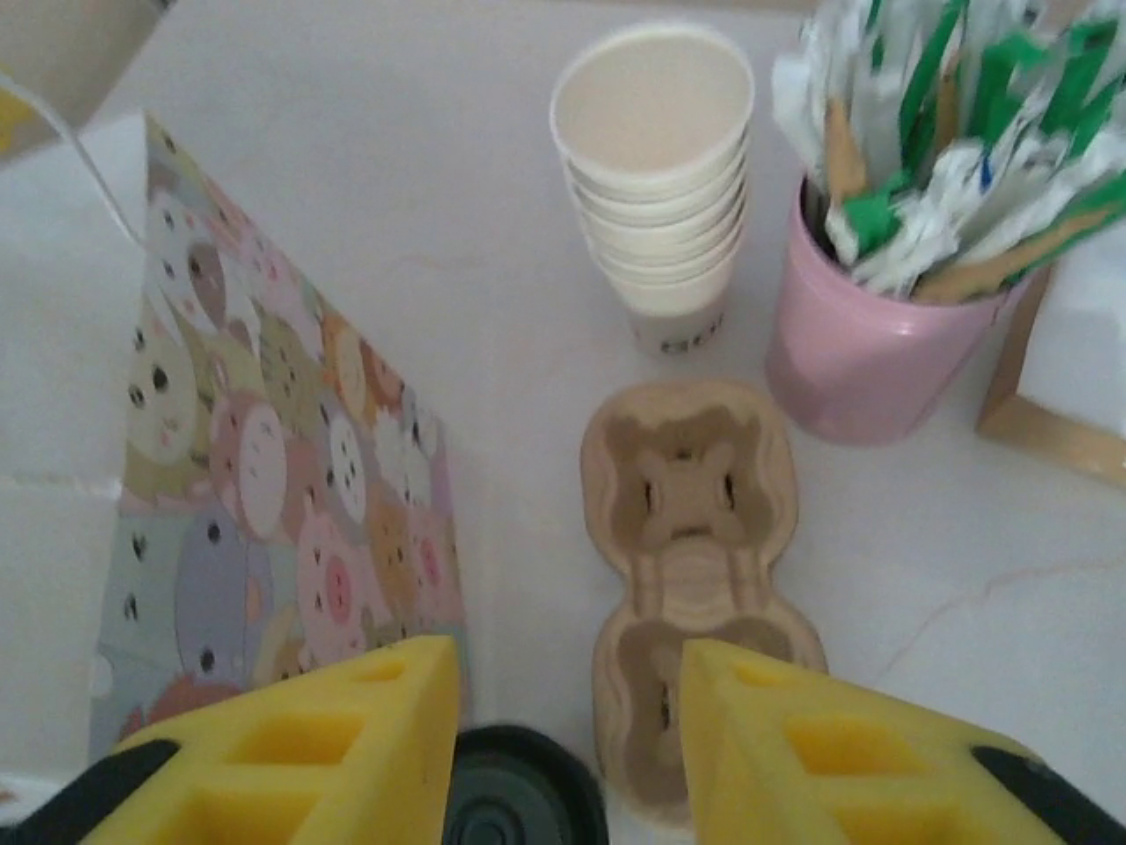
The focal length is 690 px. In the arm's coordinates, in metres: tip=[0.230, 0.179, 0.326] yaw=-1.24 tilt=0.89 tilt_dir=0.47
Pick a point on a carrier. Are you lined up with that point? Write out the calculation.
Carrier: pixel (695, 583)
Spot straight below the gripper: (663, 711)
Offset right in the image ~ 0.020 m
Offset up in the image ~ 0.055 m
Image right, in the arm's axes = (cos(yaw), sin(yaw)) = (cos(-1.24), sin(-1.24)) = (0.325, -0.946)
Image up, in the arm's axes = (-sin(yaw), cos(yaw)) = (0.946, 0.325)
Move = offset right * image right + offset up * image up = 0.020 * (0.325, -0.946) + 0.055 * (0.946, 0.325) = (0.059, -0.001) m
Goal = tip + move = (0.230, 0.179) + (0.059, -0.001) = (0.289, 0.178) m
Length of the move = sqrt(0.059**2 + (-0.001)**2) = 0.059 m
Lined up (within 0.02 m)? 0.059 >= 0.02, so no
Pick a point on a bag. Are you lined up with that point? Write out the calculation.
Bag: pixel (264, 476)
Spot straight below the gripper: (663, 711)
Offset right in the image ~ -0.123 m
Offset up in the image ~ 0.071 m
Image right, in the arm's axes = (cos(yaw), sin(yaw)) = (cos(-1.24), sin(-1.24)) = (0.325, -0.946)
Image up, in the arm's axes = (-sin(yaw), cos(yaw)) = (0.946, 0.325)
Move = offset right * image right + offset up * image up = -0.123 * (0.325, -0.946) + 0.071 * (0.946, 0.325) = (0.027, 0.139) m
Goal = tip + move = (0.230, 0.179) + (0.027, 0.139) = (0.257, 0.318) m
Length of the move = sqrt(0.027**2 + 0.139**2) = 0.142 m
Lined up (within 0.02 m)? 0.142 >= 0.02, so no
